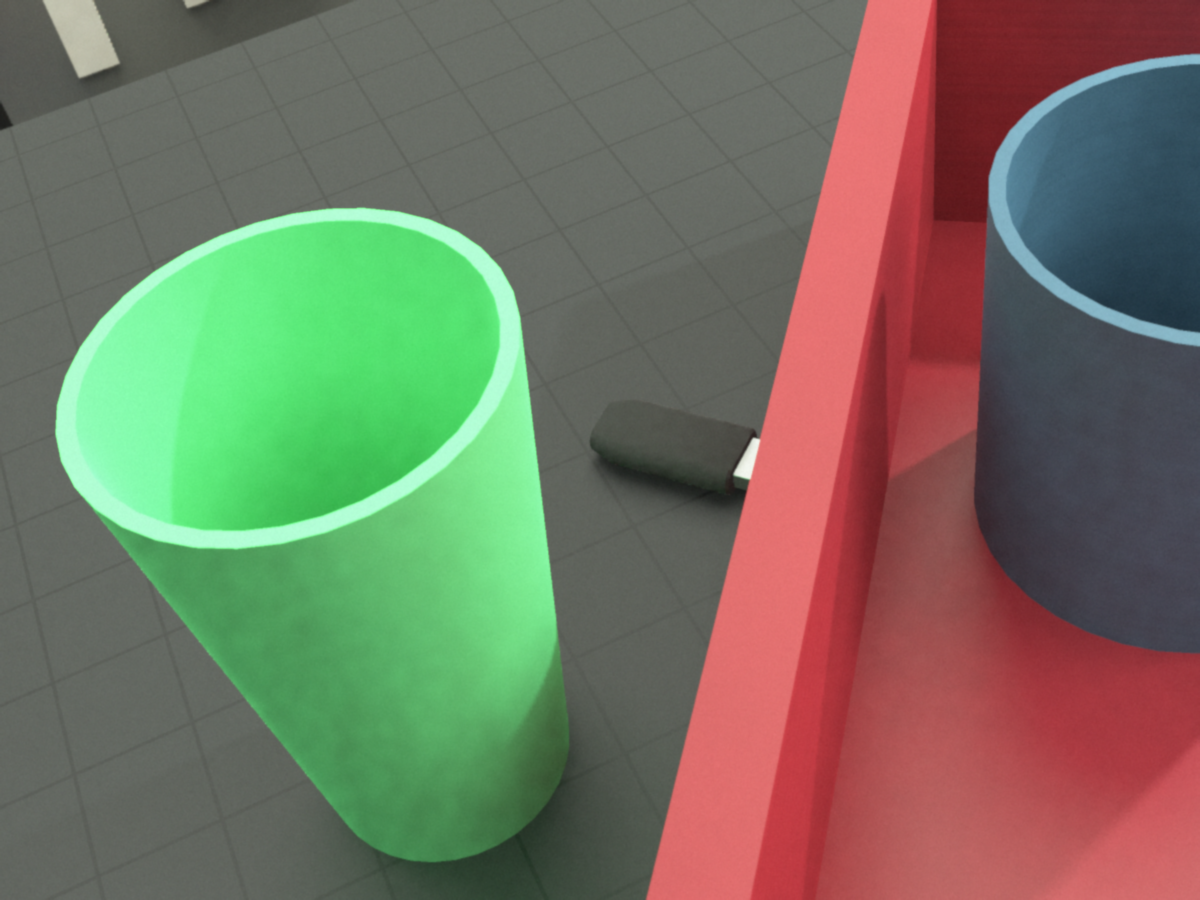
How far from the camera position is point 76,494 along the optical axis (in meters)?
0.385

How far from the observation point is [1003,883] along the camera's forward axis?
0.280m

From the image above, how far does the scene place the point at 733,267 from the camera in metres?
0.406

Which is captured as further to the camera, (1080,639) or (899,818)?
(1080,639)

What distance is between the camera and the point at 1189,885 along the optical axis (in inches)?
10.83

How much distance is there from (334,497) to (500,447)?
0.078 m

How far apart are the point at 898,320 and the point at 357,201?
0.592ft

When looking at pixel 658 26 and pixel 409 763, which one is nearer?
pixel 409 763

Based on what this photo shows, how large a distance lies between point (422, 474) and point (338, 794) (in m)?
0.094

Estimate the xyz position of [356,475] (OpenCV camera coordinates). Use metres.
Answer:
(-0.047, 0.005, 0.297)

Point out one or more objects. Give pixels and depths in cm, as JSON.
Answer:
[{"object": "cup", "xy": [378, 589], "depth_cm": 22.7}]

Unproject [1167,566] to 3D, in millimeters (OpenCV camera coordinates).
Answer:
(105, 22, 288)

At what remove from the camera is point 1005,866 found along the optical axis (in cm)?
28.3

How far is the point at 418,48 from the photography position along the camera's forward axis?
0.497m

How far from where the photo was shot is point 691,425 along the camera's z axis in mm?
359

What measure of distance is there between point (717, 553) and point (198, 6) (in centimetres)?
168.3

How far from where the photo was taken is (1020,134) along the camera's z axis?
288mm

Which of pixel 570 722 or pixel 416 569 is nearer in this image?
pixel 416 569
